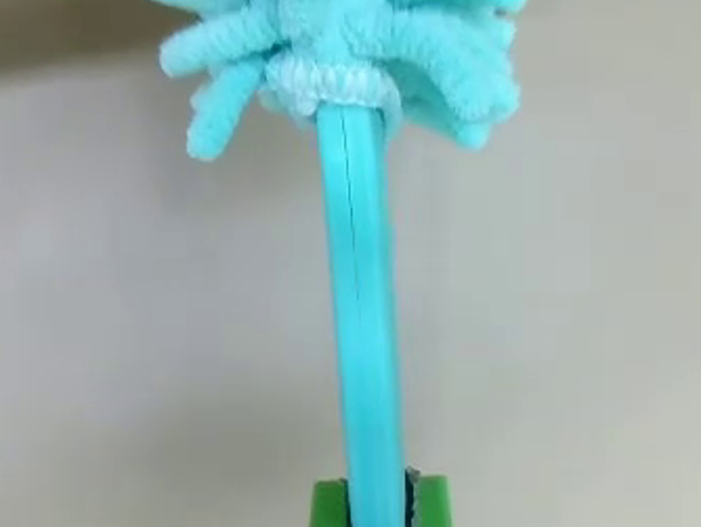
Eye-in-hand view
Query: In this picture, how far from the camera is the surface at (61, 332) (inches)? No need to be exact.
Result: Looks like 12 inches.
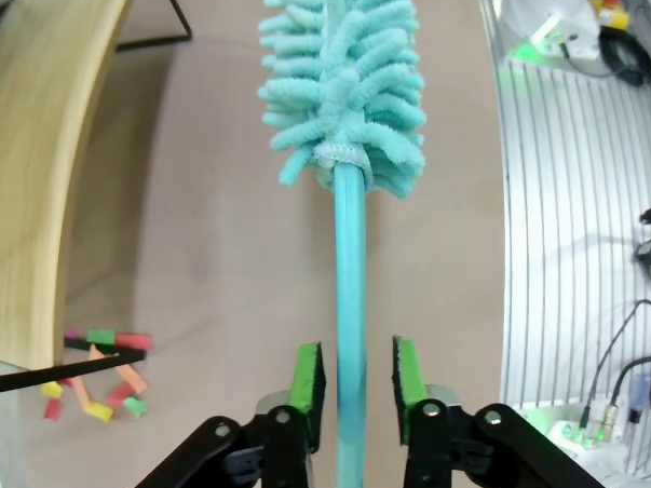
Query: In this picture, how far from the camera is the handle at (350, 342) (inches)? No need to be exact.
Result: Looks like 5 inches.
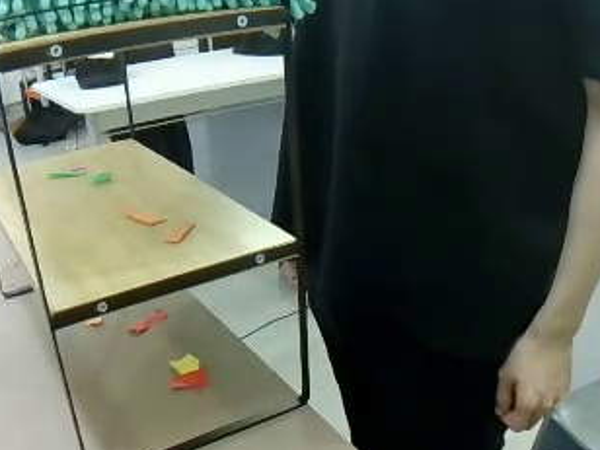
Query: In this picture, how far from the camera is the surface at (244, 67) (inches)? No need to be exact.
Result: Looks like 92 inches.
